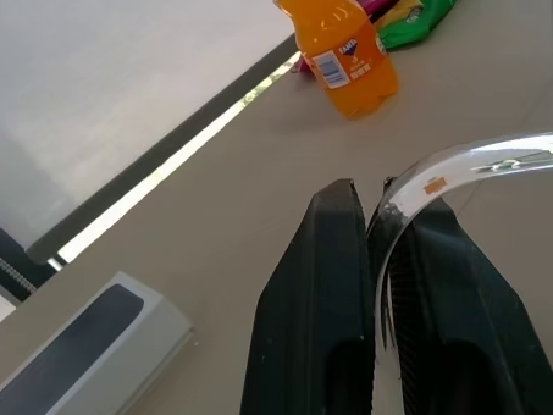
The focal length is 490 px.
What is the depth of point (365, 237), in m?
0.07
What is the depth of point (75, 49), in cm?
63.2
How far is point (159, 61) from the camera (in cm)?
68.9
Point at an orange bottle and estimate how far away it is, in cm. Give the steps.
Position in the image: (338, 43)
Edge pixels: (296, 35), (355, 1)
Size in pixels = √((355 - 296)² + (35 - 1)²) = 68 px
Physical size ≈ 5.3 cm
Depth = focal length × physical size / size in pixels = 490 × 5.3 / 68 = 38.2 cm
